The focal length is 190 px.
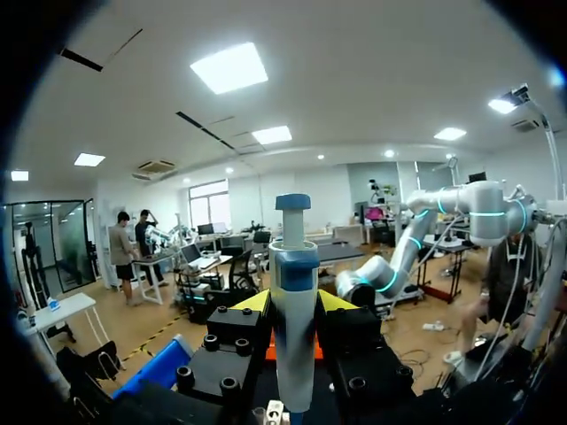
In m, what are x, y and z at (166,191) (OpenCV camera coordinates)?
(-4.034, -0.964, 5.017)

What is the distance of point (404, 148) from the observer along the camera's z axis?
3.702 metres

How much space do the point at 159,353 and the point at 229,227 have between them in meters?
5.603

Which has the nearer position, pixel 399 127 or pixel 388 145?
pixel 399 127

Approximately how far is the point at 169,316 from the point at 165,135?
2.661 m

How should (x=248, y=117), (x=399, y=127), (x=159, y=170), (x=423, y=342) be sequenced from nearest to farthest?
(x=423, y=342)
(x=248, y=117)
(x=399, y=127)
(x=159, y=170)

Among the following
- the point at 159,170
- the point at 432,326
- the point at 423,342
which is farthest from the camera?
the point at 159,170

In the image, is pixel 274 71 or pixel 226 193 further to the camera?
pixel 226 193

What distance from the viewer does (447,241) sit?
1.778 meters

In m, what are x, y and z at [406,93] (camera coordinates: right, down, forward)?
(1.485, -1.684, 1.698)

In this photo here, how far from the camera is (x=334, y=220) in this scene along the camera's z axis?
533.0 centimetres

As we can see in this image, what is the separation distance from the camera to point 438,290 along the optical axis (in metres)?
1.787

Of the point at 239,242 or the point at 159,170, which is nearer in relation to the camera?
the point at 159,170

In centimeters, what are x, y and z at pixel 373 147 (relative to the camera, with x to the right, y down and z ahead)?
(183.5, -169.3, 377.5)

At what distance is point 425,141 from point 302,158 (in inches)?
122.77

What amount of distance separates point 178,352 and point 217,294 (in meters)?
1.350

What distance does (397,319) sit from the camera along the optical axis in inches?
64.82

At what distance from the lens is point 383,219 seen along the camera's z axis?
15.170 ft

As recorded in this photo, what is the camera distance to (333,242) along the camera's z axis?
106.69 inches

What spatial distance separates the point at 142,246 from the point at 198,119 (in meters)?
2.545

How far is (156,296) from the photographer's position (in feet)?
8.408

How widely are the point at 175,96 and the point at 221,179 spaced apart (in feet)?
13.680

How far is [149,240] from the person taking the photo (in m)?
2.347
